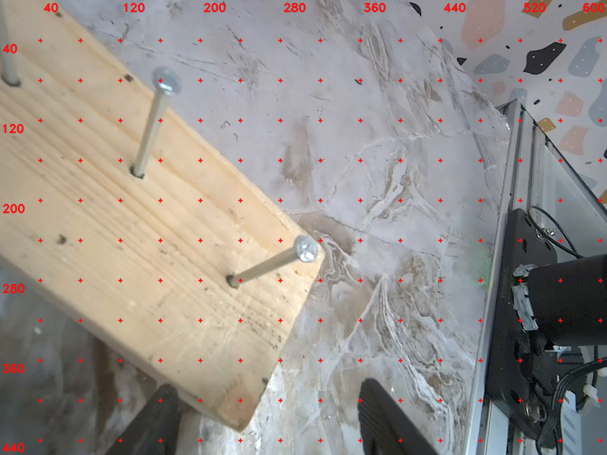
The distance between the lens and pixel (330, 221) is 20.7 centimetres.
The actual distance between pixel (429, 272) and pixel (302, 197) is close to 11.7 centimetres.
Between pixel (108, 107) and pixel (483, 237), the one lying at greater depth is pixel (483, 237).
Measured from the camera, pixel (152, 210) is 10.7 centimetres away.
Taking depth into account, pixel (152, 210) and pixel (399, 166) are 21.7 centimetres apart.
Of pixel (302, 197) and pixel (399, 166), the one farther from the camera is pixel (399, 166).
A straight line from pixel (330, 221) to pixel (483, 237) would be 18.0 centimetres long.
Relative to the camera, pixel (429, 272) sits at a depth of 24.8 centimetres.
